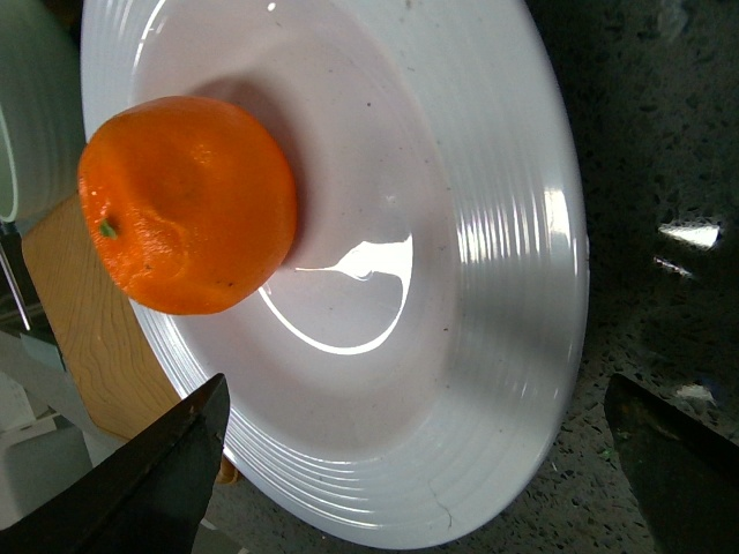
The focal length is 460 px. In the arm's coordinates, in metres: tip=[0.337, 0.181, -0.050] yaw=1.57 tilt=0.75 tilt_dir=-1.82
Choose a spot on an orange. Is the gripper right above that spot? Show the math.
Orange: pixel (185, 206)
Spot straight below the gripper: (448, 357)
Error right in the picture ≈ -0.077 m
Error up in the picture ≈ 0.030 m
Picture right, in the arm's axes = (cos(yaw), sin(yaw)) = (cos(1.57), sin(1.57)) = (0.001, 1.000)
Picture up, in the arm's axes = (-sin(yaw), cos(yaw)) = (-1.000, 0.001)
Move = error right × picture right + error up × picture up = -0.077 × (0.001, 1.000) + 0.030 × (-1.000, 0.001) = (-0.030, -0.077) m
Goal = tip + move = (0.337, 0.181) + (-0.030, -0.077) = (0.307, 0.104) m
Distance to move = √((-0.030)² + (-0.077)²) = 0.083 m
Lined up (within 0.02 m)? 0.083 ≥ 0.02, so no
